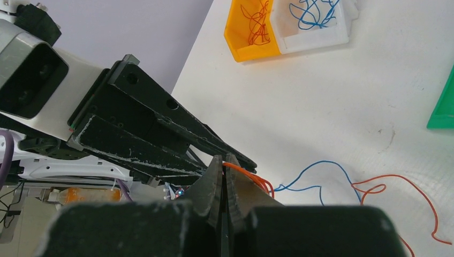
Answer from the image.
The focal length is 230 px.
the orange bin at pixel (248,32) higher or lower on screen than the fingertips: higher
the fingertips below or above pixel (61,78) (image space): below
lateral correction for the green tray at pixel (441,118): right
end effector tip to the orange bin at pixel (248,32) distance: 45cm
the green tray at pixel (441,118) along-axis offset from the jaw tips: 8cm
